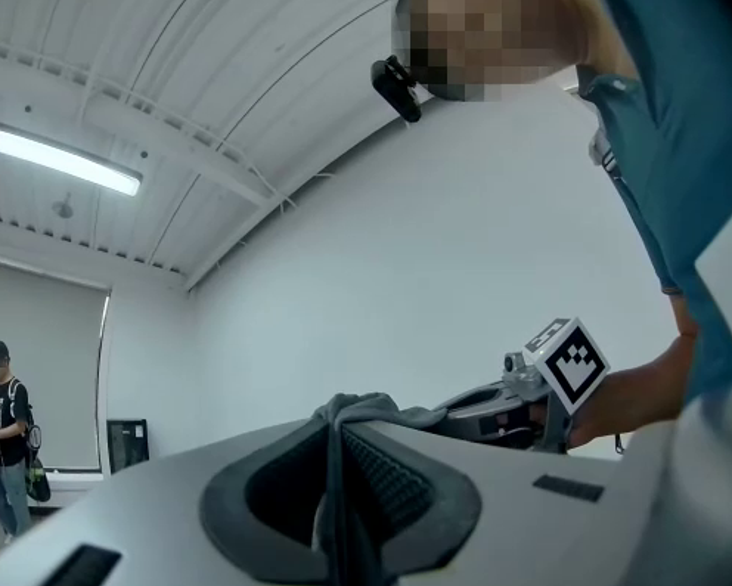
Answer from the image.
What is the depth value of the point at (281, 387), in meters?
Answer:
1.302 meters or so.
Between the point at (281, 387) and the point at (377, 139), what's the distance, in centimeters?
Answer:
Roughly 179.5 centimeters in a straight line.
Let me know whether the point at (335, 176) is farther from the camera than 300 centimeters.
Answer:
no
